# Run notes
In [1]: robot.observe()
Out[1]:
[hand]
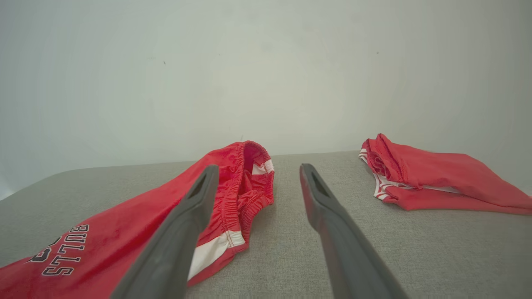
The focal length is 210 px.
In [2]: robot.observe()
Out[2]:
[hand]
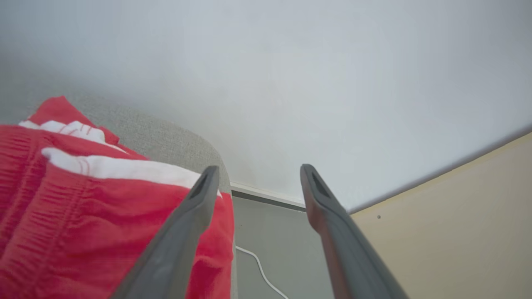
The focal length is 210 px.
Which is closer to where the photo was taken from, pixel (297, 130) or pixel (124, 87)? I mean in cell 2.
Pixel (124, 87) is the nearer one.
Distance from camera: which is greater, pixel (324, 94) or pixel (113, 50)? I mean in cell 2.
Pixel (324, 94).
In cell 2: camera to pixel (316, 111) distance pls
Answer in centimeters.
Depth: 39.8 cm.
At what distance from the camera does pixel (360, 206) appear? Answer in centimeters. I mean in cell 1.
Maybe 28.4 cm.
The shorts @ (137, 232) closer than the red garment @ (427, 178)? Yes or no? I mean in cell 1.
yes
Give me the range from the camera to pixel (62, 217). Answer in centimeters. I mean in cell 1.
It's 33.8 cm away.
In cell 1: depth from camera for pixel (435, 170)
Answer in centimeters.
The depth is 29.1 cm.
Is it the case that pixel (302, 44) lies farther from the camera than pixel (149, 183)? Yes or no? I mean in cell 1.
yes
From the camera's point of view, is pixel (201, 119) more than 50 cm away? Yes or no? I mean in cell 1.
yes
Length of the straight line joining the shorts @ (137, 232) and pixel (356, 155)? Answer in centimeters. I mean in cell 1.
Close to 41.6 cm.
